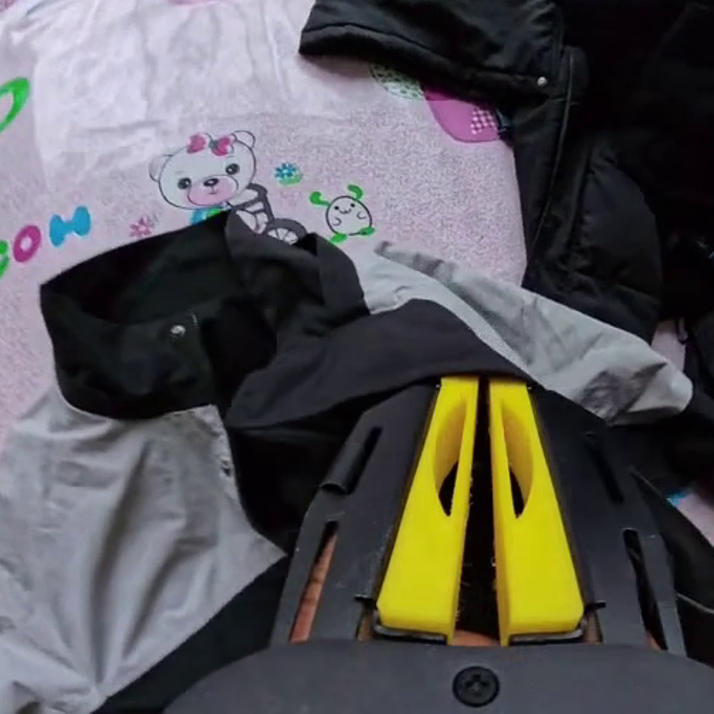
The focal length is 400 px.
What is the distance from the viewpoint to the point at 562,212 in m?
0.397

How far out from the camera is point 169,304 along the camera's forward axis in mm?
349

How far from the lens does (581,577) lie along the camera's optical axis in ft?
0.184

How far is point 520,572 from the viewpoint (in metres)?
0.060

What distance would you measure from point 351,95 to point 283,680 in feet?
1.663

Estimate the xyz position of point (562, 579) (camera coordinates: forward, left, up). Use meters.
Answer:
(0.057, -0.034, -0.040)

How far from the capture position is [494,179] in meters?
0.443

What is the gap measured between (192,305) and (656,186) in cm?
54.2

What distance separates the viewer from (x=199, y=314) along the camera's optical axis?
1.138 ft

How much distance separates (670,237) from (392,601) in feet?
1.900

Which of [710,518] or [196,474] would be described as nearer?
[196,474]

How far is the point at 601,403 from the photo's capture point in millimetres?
379

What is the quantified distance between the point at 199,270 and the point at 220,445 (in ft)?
0.509

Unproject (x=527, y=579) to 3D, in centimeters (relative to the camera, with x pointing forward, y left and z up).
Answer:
(5.9, -2.8, -4.0)

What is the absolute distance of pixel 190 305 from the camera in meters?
0.352

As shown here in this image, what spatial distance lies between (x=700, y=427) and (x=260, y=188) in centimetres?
61.2

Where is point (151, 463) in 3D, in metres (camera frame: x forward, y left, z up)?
(0.307, 0.173, -0.082)

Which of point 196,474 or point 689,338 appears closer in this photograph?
point 196,474

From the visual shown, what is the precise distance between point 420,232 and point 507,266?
4.31 inches

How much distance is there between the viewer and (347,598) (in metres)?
0.063
